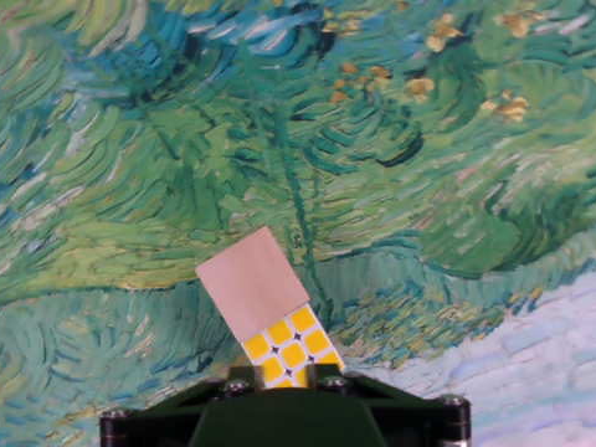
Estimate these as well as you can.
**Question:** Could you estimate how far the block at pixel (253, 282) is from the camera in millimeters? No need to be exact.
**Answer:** Roughly 390 millimeters

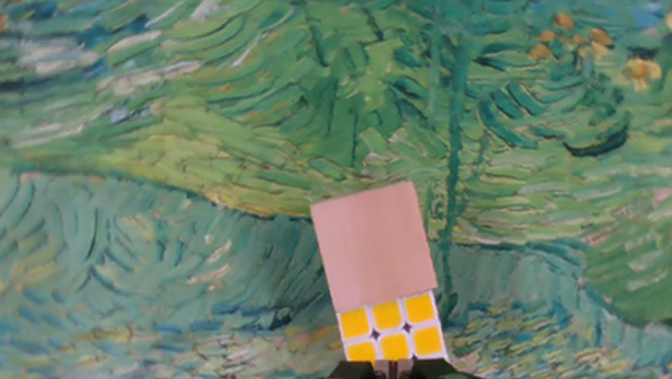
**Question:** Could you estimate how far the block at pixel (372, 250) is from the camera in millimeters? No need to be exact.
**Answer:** Roughly 391 millimeters

